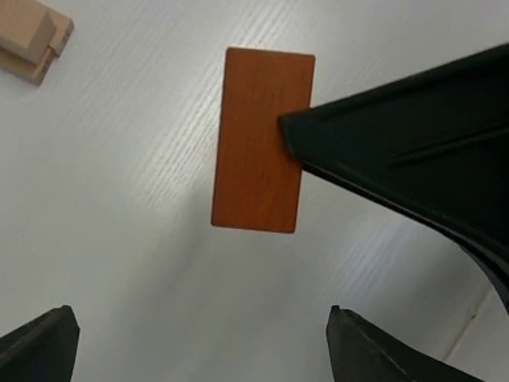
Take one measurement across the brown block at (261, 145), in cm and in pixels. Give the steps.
Real size ≈ 5.8 cm
Edge pixels: (254, 228), (270, 52)
Apparent size = √((270 - 254)² + (228 - 52)²) = 177 px
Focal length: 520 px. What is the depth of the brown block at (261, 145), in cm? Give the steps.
Distance = focal length × real size / apparent size = 520 × 5.8 / 177 = 17.0 cm
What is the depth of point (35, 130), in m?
0.37
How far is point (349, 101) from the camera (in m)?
0.16
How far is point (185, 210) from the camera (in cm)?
38.1
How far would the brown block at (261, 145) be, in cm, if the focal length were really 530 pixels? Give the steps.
Distance = focal length × real size / apparent size = 530 × 5.8 / 177 = 17.4 cm
